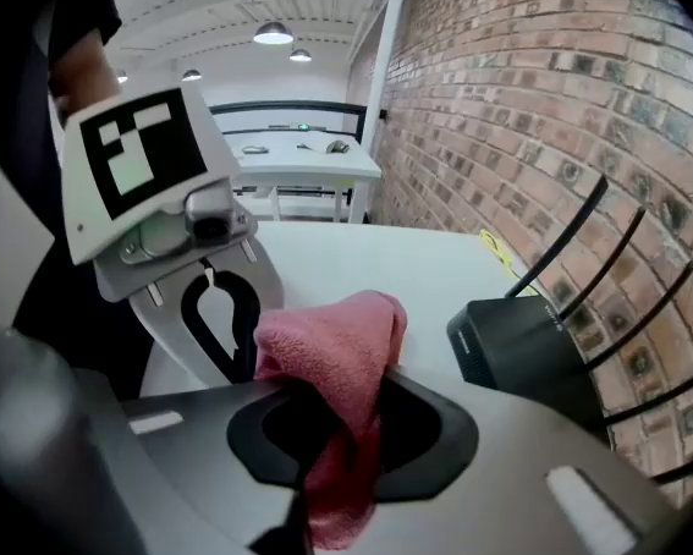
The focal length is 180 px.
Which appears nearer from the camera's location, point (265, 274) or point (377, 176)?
point (265, 274)

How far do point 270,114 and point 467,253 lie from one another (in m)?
4.783

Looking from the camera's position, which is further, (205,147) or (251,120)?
(251,120)

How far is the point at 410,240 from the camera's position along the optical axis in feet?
0.987

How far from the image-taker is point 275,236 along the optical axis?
10.59 inches

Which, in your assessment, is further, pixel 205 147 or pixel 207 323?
pixel 207 323

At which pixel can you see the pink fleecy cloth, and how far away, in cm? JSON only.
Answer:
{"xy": [337, 357], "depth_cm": 8.1}

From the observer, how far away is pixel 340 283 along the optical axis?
0.730 ft

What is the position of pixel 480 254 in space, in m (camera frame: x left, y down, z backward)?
(-0.256, -0.042, -0.301)

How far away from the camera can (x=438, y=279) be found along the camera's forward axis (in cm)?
24.5

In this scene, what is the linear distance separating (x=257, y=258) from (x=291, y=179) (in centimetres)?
53.7

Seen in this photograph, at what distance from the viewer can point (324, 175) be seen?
1.808ft

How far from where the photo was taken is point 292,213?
1.648m

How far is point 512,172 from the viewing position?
307 millimetres

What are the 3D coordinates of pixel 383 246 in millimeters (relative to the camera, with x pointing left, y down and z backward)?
(-57, -48, -280)

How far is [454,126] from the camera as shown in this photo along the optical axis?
0.481 m

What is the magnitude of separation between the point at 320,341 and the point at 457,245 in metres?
0.330

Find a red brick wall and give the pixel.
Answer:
(556, 113)

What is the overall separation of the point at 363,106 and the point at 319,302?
156.0 centimetres
